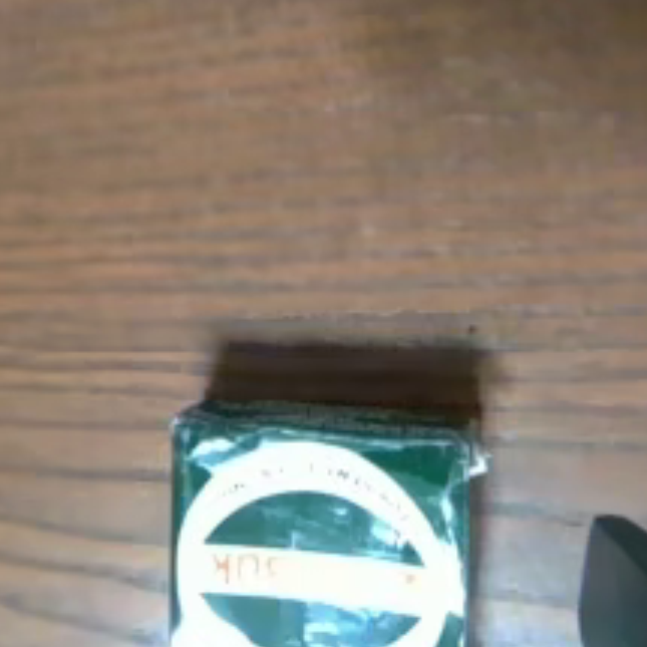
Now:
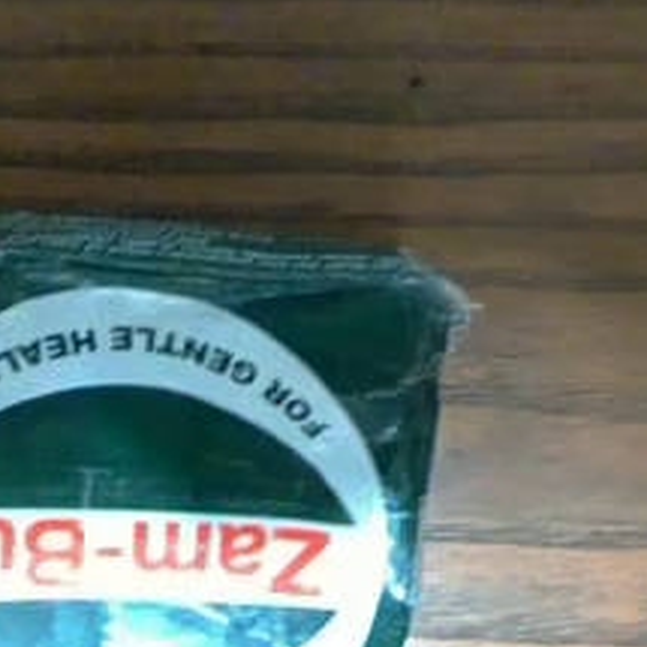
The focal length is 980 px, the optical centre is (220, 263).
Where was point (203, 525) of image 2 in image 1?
[351, 563]
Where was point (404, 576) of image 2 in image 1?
[461, 604]
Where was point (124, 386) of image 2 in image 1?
[310, 491]
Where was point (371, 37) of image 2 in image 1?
[452, 309]
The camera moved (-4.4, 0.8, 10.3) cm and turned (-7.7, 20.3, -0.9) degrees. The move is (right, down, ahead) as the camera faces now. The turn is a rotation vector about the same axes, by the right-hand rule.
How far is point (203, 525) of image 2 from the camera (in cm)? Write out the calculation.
In image 1: (351, 563)
Lens distortion: small
With the camera's turn undone = (351, 563) rotated by (7.7, -20.3, 0.9) degrees = (-3, 426)
Disparity in x = -3 - 203 = -206 px
Pixels from centre = -3 - 220 = -223 px
Depth = (focal length * move right - pixels from centre * move ahead) / disparity = (980 * (-4.4) - (-223) * 10.3) / (-206) = (-4312 - (-2296.9)) / (-206) = -2015.1 / (-206) = 9.8 cm
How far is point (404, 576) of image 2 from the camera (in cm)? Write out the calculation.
In image 1: (461, 604)
Lens distortion: small
With the camera's turn undone = (461, 604) rotated by (7.7, -20.3, 0.9) degrees = (102, 456)
Disparity in x = 102 - 404 = -302 px
Pixels from centre = 102 - 220 = -118 px
Depth = (focal length * move right - pixels from centre * move ahead) / disparity = (980 * (-4.4) - (-118) * 10.3) / (-302) = (-4312 - (-1215.4)) / (-302) = -3096.6 / (-302) = 10.3 cm
